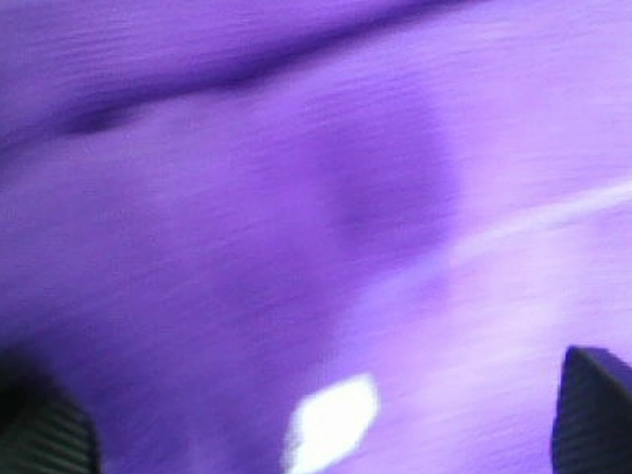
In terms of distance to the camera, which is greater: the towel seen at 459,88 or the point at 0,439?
The towel seen at 459,88
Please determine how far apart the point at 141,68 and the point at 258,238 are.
Around 3.0 centimetres
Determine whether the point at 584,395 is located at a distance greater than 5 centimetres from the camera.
Yes
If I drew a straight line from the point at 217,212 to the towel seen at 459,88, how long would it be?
Around 4.9 centimetres
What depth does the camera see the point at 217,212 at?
Around 11.5 centimetres
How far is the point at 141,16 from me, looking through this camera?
Around 10.5 centimetres
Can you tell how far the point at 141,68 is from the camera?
Around 10.7 centimetres
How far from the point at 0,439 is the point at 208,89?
Around 5.3 centimetres
